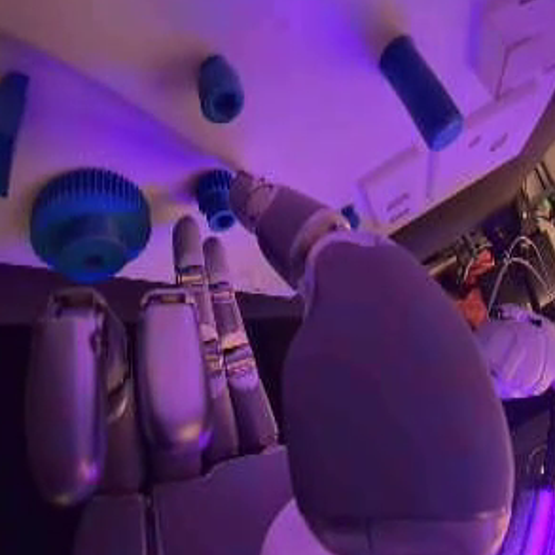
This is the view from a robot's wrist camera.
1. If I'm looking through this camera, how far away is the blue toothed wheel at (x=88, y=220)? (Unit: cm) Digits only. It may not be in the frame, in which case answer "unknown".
9.6
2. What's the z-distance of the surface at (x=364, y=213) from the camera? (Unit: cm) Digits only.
24.1
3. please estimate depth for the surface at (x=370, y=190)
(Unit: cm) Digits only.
19.1
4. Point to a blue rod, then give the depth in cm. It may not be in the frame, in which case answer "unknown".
(x=419, y=88), 7.6 cm
